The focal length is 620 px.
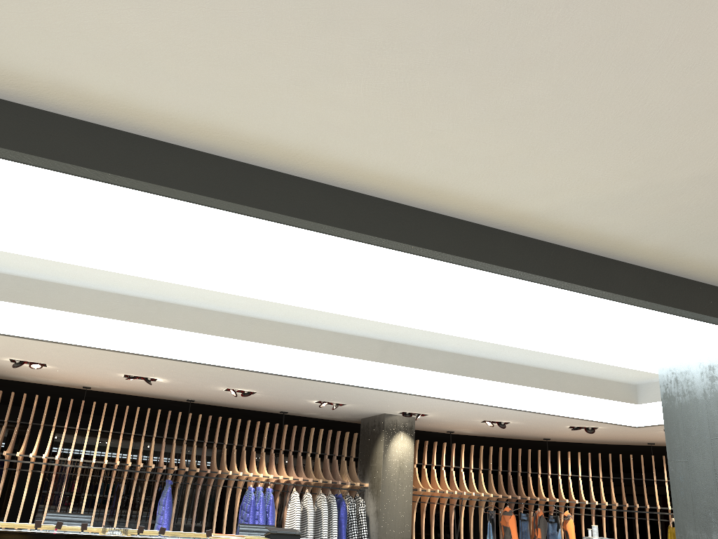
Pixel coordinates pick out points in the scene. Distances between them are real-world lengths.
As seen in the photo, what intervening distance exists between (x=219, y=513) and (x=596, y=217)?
16.5m

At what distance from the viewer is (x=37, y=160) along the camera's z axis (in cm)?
286

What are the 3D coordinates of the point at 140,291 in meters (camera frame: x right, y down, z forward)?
(-1.91, 0.29, 5.45)

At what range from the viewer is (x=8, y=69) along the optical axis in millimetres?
2641

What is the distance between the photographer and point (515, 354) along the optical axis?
6584 mm

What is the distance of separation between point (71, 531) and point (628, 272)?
5.33 metres

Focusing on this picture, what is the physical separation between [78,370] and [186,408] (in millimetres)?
4774

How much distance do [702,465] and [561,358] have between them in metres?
1.82

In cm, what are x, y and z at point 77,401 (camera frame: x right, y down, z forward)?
(-635, 321, 1403)

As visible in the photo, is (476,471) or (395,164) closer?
(395,164)

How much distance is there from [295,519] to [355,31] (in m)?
9.85

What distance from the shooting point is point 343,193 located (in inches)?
134

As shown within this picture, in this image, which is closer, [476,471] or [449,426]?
[449,426]

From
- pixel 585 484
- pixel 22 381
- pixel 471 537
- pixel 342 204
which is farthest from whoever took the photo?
pixel 585 484

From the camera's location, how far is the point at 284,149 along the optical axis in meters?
3.09

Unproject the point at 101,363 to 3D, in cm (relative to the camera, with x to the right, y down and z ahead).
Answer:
(-367, 149, 885)

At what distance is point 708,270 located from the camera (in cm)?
413

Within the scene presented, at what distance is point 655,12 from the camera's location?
2.10 m

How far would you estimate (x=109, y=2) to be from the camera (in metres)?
2.23

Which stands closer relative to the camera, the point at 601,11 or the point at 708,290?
the point at 601,11

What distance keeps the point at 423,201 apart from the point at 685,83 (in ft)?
4.79

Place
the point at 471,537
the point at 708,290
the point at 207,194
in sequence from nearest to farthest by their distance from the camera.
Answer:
the point at 207,194
the point at 708,290
the point at 471,537

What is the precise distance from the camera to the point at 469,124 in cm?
277
